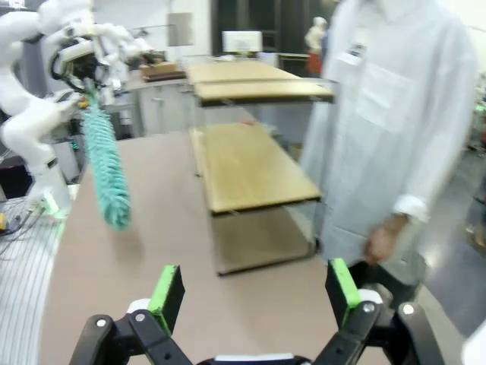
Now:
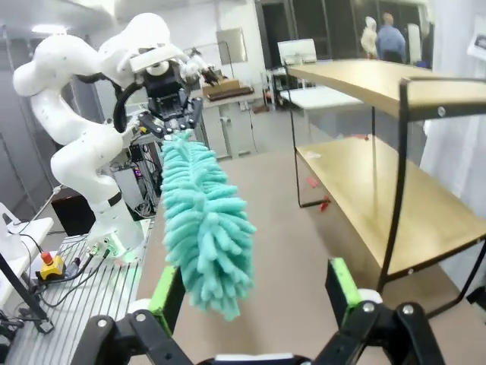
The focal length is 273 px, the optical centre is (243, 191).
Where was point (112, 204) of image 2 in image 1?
[49, 168]
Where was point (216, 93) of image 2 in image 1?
[153, 75]
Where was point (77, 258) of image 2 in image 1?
[18, 216]
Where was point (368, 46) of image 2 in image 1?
[314, 44]
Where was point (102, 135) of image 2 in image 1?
[43, 109]
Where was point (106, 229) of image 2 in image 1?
[43, 189]
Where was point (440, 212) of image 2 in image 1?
[278, 178]
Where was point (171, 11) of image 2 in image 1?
out of view
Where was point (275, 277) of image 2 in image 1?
[163, 224]
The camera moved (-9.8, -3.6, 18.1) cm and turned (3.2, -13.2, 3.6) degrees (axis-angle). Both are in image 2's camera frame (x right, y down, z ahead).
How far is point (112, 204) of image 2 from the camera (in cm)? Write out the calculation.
In image 1: (49, 168)
Lens distortion: too large to triangulate
Depth ≈ 77.8 cm
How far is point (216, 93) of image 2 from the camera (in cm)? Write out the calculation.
In image 1: (153, 75)
Lens distortion: too large to triangulate
Depth ≈ 222.2 cm
